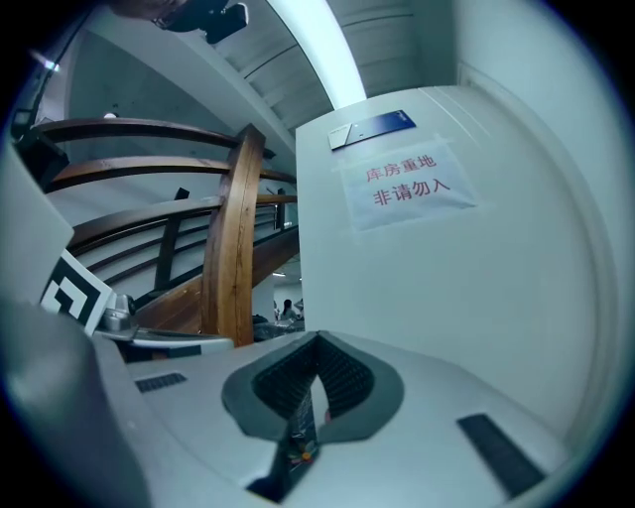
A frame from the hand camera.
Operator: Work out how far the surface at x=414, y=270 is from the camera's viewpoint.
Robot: Close to 26.7 centimeters.
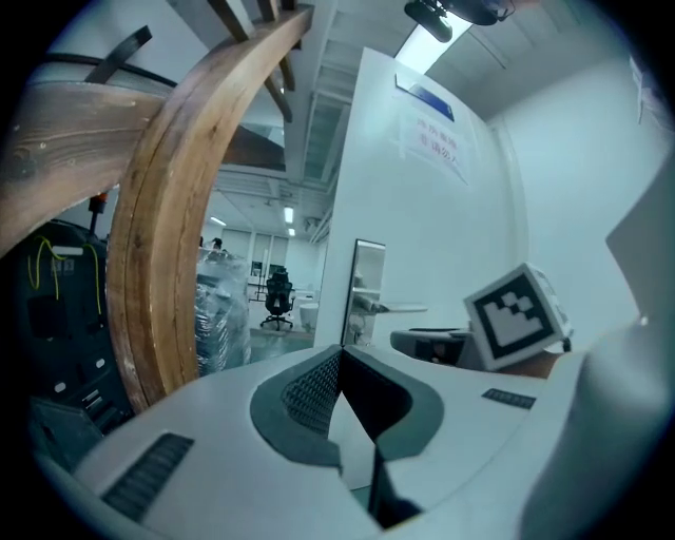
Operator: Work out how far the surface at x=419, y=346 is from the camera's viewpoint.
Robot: Close to 16.3 centimeters.
